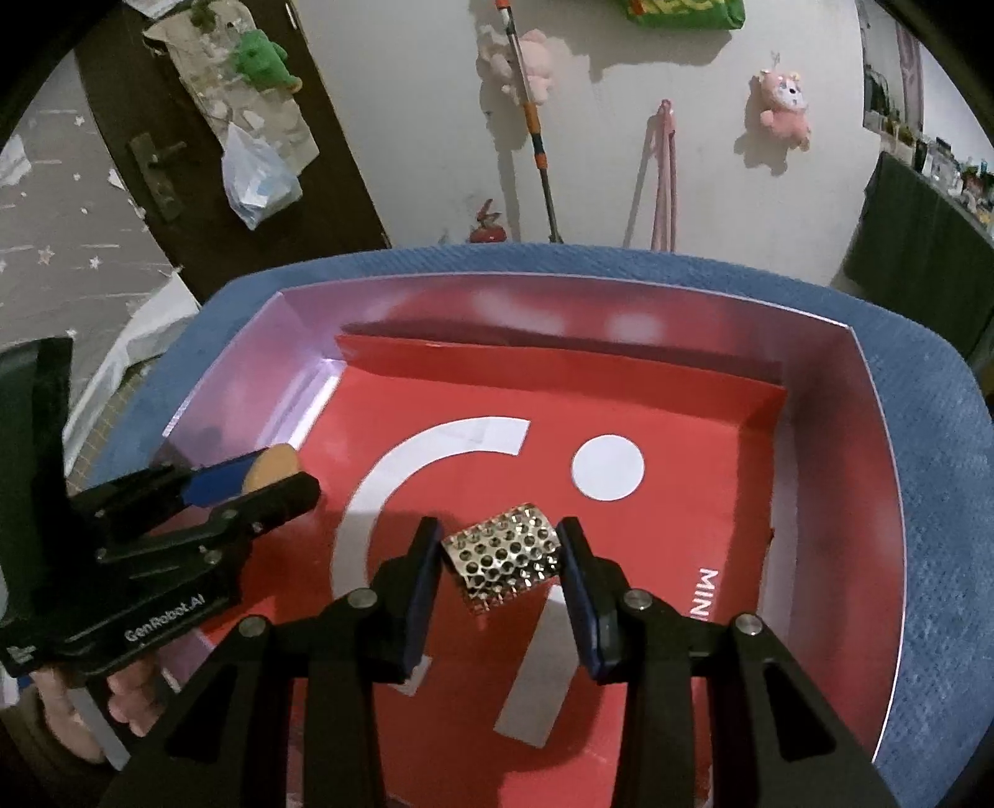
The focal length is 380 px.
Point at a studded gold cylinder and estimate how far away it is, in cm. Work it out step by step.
Location: (502, 557)
Endpoints: (457, 578), (555, 533)
Apparent span = sqrt((555 - 457)^2 + (578 - 533)^2) = 108 px
Real span ≈ 3.1 cm
Depth = focal length * real span / apparent span = 380 * 3.1 / 108 = 10.9 cm
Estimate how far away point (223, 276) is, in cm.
71.0
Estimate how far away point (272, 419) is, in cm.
23.2
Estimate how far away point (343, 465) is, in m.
0.20
